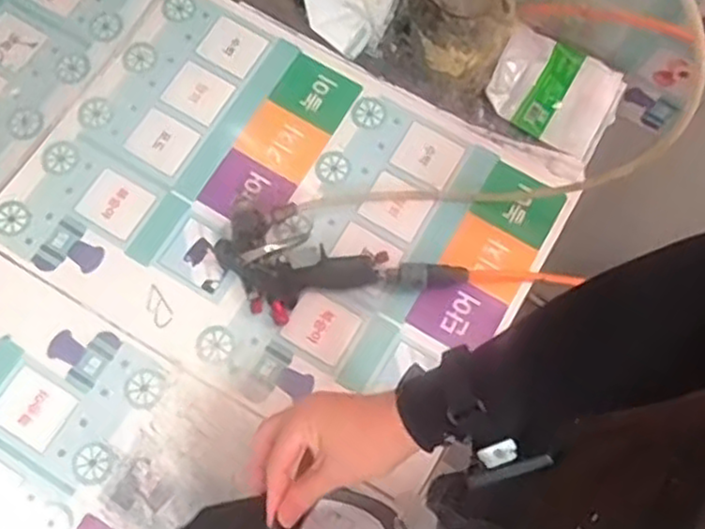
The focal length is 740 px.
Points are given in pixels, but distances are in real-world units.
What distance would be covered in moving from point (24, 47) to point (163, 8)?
166 millimetres

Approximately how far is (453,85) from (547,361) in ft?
1.41

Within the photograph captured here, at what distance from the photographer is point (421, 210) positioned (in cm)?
80.8

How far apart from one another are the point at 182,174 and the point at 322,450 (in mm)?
373

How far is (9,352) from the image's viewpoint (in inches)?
28.63

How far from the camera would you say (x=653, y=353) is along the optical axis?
492mm

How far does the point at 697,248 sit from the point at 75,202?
607 millimetres

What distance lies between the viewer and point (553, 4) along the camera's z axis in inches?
33.68

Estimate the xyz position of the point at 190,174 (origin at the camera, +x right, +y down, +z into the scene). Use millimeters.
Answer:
(-177, -98, 796)

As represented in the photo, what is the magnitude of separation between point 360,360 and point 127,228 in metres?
0.28

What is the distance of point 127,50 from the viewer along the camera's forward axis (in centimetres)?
83.8

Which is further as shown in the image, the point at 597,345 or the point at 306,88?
the point at 306,88

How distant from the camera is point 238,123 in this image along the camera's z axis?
0.82 metres

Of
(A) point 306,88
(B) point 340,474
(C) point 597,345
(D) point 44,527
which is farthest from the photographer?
(A) point 306,88

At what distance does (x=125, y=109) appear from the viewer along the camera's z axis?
2.683ft

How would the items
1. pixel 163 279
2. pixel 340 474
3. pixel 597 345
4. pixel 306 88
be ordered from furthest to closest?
1. pixel 306 88
2. pixel 163 279
3. pixel 340 474
4. pixel 597 345

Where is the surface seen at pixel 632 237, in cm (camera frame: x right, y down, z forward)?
(42.4, -4.1, 113.6)

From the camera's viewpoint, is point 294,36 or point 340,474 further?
point 294,36

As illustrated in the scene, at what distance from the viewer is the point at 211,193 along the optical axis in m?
0.80

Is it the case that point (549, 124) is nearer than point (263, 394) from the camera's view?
No

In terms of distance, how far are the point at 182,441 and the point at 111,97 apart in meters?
0.39

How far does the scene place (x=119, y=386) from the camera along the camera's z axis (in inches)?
28.64

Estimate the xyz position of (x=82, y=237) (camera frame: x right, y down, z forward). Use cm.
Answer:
(-28.7, -2.8, 77.0)
